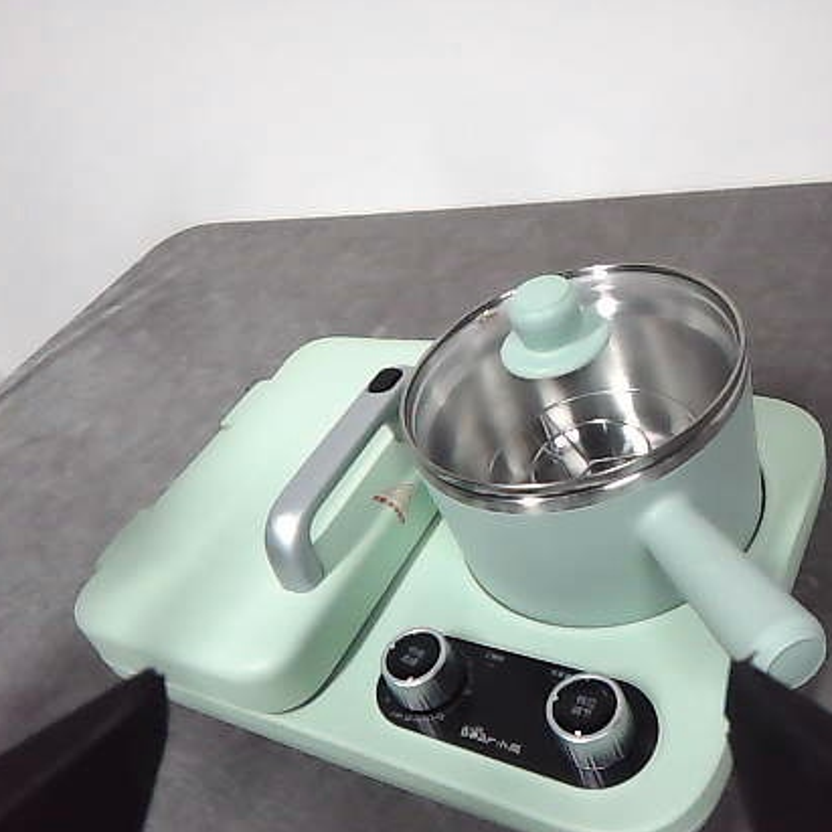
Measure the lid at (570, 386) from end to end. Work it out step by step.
Actual size ≈ 14.9 cm
Edges: (414, 445), (742, 322)
Size in pixels = √((742 − 414)² + (445 − 322)²) = 350 px
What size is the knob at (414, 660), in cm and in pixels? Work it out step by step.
Actual size ≈ 3.7 cm
Edges: (397, 637), (446, 702)
Size in pixels = √((446 − 397)² + (702 − 637)²) = 81 px
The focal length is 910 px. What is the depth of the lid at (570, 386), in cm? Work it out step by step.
Distance from the camera = focal length × actual size / size in pixels = 910 × 14.9 / 350 = 38.7 cm
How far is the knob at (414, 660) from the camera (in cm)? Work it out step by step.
Distance from the camera = focal length × actual size / size in pixels = 910 × 3.7 / 81 = 41.6 cm
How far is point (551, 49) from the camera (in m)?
0.743
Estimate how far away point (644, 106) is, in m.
0.741
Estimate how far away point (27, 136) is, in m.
1.101
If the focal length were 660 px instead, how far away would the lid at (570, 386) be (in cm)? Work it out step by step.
Distance from the camera = focal length × actual size / size in pixels = 660 × 14.9 / 350 = 28.1 cm
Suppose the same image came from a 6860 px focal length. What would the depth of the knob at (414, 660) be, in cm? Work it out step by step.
Distance from the camera = focal length × actual size / size in pixels = 6860 × 3.7 / 81 = 313.4 cm
